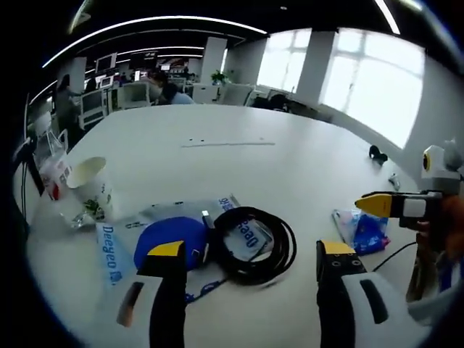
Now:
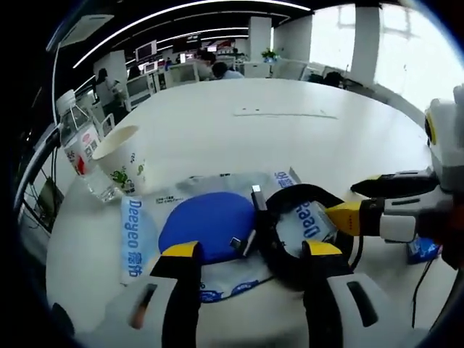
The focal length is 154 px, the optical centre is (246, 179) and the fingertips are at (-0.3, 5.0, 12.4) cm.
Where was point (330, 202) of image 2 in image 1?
[265, 219]
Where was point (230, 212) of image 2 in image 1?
[188, 231]
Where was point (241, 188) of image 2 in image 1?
[193, 213]
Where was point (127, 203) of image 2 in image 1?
[101, 229]
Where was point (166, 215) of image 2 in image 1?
[136, 238]
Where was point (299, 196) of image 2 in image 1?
[240, 216]
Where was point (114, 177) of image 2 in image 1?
[87, 205]
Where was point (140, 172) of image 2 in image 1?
[108, 200]
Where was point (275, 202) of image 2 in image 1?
[221, 222]
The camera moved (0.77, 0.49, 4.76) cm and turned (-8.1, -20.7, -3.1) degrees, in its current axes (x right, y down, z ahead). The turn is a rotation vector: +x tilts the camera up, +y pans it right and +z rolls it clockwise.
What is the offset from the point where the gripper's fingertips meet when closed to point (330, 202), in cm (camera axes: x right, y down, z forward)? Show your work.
Same point in image 1: (265, 219)
Lens distortion: too large to triangulate
Depth by eye ≈ 14.5 cm
Right of the camera ≈ 9.0 cm
Down from the camera ≈ 2.5 cm
Offset = (right, down, depth) - fingertips = (9.0, 2.5, 14.5) - (-0.3, 5.0, 12.4) = (9.3, -2.5, 2.1) cm
Between the fingers? no
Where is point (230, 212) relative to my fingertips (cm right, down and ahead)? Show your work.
Same point in image 1: (188, 231)
Lens distortion: too large to triangulate
Depth by eye ≈ 14.9 cm
Right of the camera = (x - centre x) · depth / focal length = (230 - 246) · 14.9 / 154 = -1.5 cm
Down from the camera = (y - centre y) · depth / focal length = (212 - 179) · 14.9 / 154 = 3.2 cm
Offset = (right, down, depth) - fingertips = (-1.5, 3.2, 14.9) - (-0.3, 5.0, 12.4) = (-1.2, -1.8, 2.5) cm
Between the fingers? no
